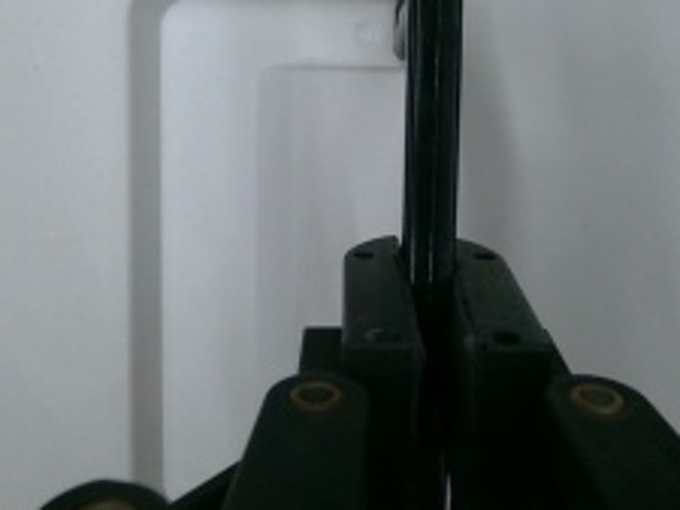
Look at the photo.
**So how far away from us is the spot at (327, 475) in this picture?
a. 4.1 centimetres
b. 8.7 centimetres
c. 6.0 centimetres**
c.

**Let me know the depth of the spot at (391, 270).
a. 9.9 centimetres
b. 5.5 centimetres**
a.

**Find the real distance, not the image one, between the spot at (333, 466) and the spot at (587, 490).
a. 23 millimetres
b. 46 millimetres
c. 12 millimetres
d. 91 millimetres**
a.

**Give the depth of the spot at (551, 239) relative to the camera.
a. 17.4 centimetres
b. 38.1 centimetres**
a.

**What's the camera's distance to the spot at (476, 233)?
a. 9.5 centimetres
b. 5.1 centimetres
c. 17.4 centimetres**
c.

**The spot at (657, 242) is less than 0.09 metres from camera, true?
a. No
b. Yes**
a.

